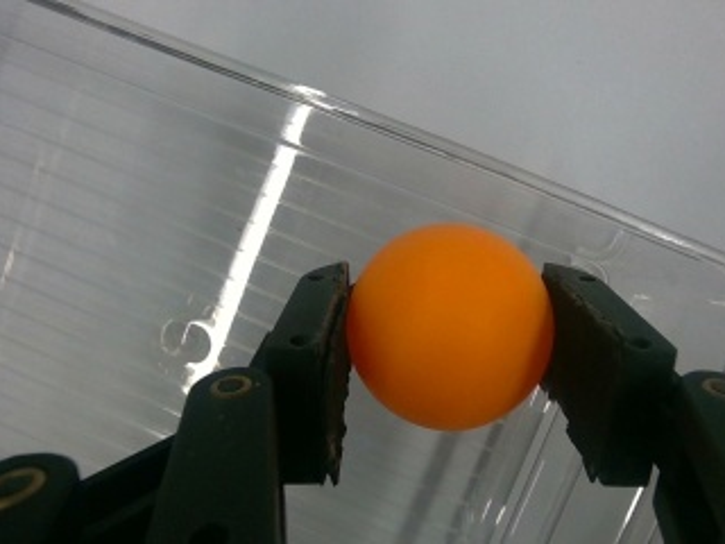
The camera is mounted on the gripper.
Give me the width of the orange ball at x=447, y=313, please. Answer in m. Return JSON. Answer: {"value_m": 0.035}
